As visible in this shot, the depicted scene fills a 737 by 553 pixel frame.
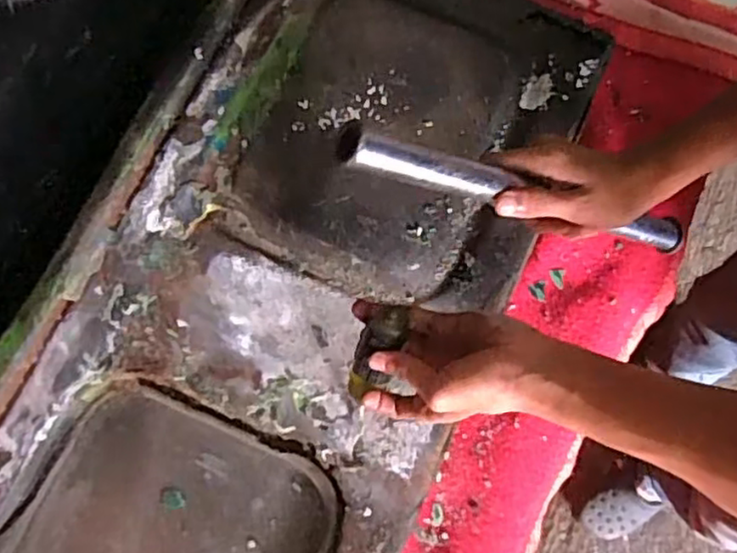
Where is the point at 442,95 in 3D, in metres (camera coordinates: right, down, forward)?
(0.071, -0.175, 0.639)

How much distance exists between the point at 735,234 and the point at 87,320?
114.3cm

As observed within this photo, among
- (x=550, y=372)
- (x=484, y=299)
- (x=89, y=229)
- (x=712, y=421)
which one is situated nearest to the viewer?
(x=712, y=421)

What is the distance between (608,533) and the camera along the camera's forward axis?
3.930 feet

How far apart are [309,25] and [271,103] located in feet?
0.29

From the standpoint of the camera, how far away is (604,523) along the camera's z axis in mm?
1196

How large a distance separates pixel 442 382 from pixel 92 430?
13.40 inches

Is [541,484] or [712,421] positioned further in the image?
[541,484]

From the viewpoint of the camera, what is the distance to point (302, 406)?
2.026 ft

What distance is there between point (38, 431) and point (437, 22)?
507 millimetres

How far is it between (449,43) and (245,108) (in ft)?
0.68

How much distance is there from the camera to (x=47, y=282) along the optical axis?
2.150 feet

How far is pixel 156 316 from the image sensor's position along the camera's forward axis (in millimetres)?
648

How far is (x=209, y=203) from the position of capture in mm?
660

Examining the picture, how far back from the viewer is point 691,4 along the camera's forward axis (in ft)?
2.18

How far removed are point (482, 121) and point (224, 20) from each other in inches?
10.74

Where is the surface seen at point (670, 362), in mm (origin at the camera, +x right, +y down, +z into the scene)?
(507, 148, 1098)

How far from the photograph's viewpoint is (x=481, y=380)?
45.8cm

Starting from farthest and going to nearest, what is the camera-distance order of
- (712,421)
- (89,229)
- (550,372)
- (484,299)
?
(89,229) → (484,299) → (550,372) → (712,421)

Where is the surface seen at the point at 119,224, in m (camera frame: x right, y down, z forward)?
(-0.223, -0.051, 0.666)

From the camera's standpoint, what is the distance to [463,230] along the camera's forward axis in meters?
0.62

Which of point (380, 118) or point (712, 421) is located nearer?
point (712, 421)
